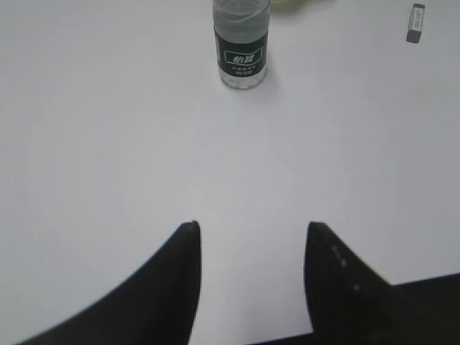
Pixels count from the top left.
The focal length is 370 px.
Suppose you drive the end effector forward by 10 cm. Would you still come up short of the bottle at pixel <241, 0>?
yes
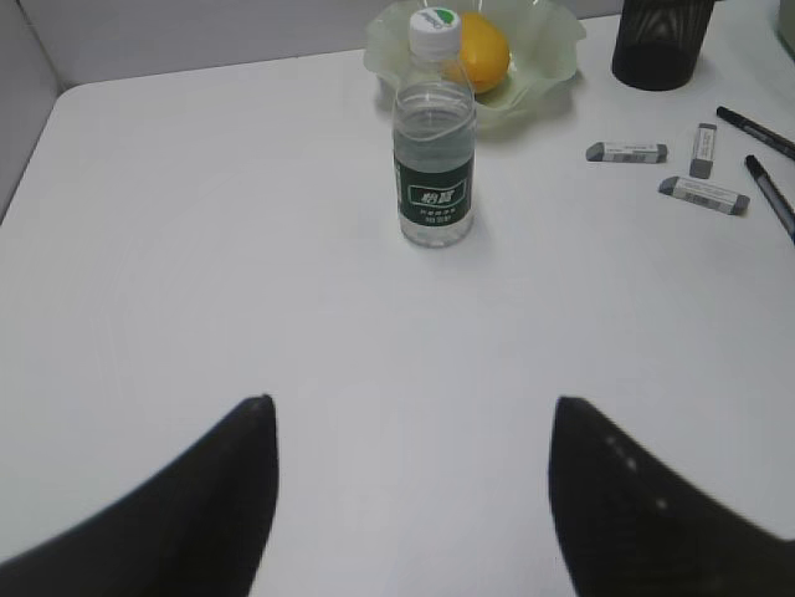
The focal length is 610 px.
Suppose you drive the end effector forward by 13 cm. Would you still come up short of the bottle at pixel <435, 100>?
yes
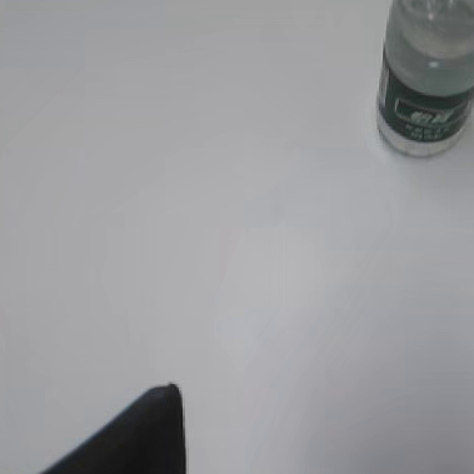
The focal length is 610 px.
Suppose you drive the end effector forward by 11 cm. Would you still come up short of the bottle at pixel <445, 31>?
yes
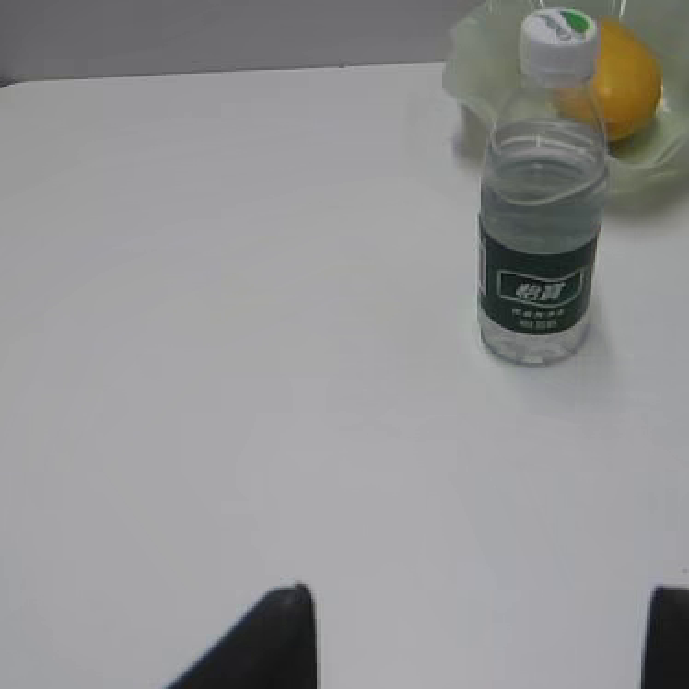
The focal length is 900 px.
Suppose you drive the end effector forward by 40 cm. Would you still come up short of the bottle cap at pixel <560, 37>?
no
